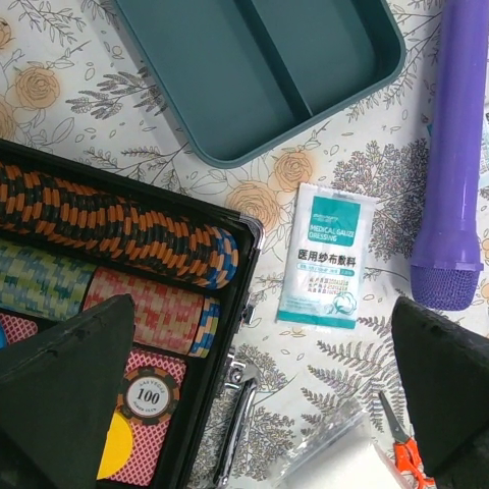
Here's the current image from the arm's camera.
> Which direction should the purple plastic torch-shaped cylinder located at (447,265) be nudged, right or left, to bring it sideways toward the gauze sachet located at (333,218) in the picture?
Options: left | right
left
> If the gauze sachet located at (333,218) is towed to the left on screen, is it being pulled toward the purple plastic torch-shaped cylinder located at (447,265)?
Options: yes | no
no
